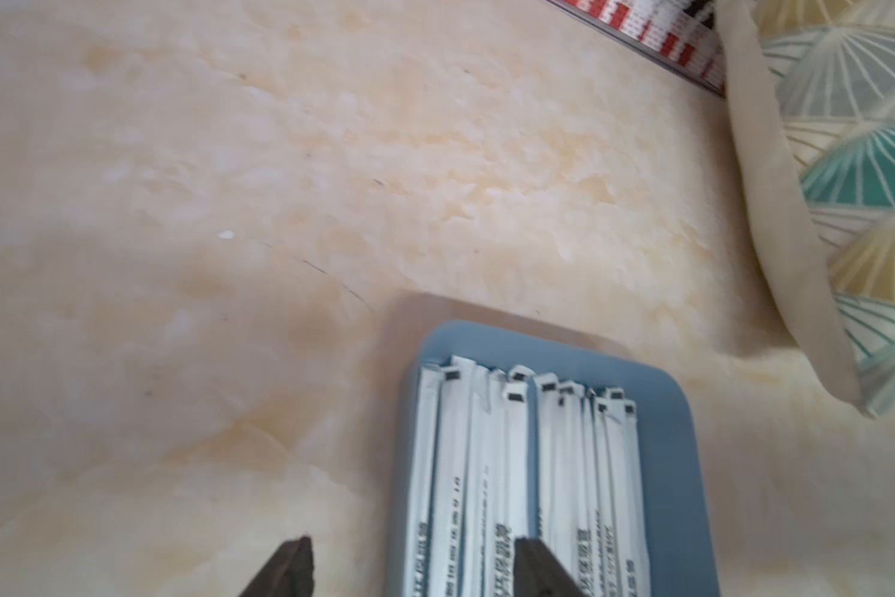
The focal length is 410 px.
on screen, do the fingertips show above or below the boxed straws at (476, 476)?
Below.
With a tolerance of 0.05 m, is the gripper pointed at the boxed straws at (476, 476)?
No.
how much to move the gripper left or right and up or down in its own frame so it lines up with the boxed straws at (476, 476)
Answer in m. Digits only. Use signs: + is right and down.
(0.037, 0.073)
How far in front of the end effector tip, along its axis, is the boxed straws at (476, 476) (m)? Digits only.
0.098
